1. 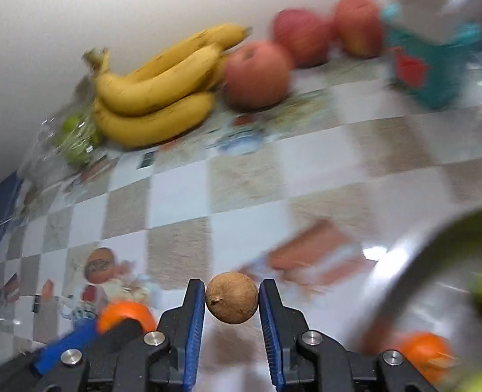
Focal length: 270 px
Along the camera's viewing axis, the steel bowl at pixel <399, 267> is 0.13 metres out.
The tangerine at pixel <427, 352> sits 0.10 metres from the camera.
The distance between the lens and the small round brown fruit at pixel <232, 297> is 0.11 metres.
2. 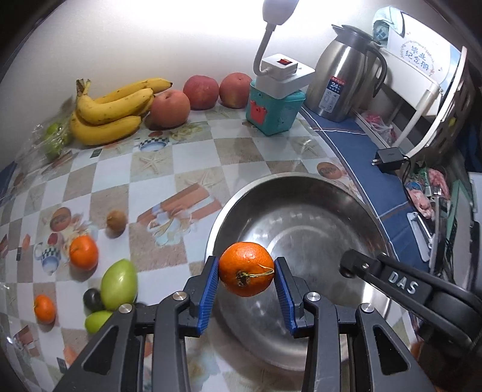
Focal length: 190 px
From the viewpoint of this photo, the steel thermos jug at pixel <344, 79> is 0.30 metres away.
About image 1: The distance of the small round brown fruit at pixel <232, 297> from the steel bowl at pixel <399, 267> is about 0.10 metres.
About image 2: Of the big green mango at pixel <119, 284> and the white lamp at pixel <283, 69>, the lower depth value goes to the big green mango.
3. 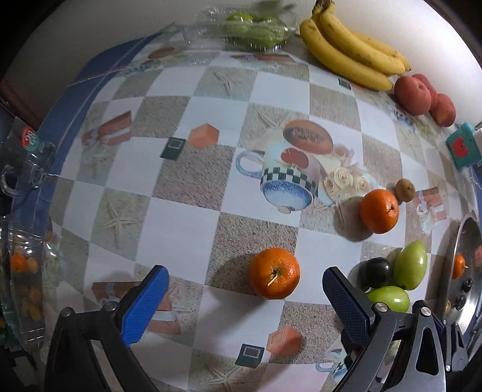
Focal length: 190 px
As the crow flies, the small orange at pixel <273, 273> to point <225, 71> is 0.23 metres.
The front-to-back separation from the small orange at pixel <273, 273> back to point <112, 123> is 0.07 metres.
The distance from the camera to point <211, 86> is 0.19 metres.
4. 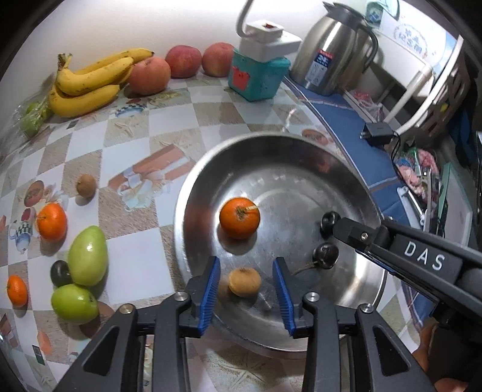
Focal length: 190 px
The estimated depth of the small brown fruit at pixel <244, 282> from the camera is 0.13 metres.
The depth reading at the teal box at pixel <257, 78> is 0.25 metres.
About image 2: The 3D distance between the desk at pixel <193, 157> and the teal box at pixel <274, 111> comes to 0.15 metres.
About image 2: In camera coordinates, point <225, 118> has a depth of 0.32 metres.
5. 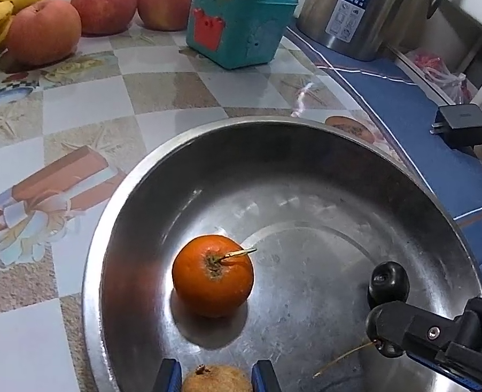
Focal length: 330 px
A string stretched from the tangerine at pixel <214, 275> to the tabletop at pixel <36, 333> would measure 0.09 metres.
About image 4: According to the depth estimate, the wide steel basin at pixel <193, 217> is 0.15 metres from the camera.
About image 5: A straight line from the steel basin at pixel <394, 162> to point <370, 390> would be 0.15 metres long.
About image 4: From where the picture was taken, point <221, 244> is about 0.16 metres away.
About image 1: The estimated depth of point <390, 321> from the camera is 0.13 metres.
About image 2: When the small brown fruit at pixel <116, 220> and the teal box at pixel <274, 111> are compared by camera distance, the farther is the teal box.
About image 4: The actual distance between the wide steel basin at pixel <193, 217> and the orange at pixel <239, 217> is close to 0.04 metres.
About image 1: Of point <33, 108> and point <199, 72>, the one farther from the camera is point <33, 108>.
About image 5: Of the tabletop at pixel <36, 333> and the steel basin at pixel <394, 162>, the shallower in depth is the tabletop.
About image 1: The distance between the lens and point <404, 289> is 0.14 metres.
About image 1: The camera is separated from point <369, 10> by 0.23 metres.
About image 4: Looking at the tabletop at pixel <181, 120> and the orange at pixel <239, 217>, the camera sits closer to the orange.
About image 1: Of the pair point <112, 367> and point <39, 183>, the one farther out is point <39, 183>.
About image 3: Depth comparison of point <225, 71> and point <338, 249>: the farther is point <225, 71>.
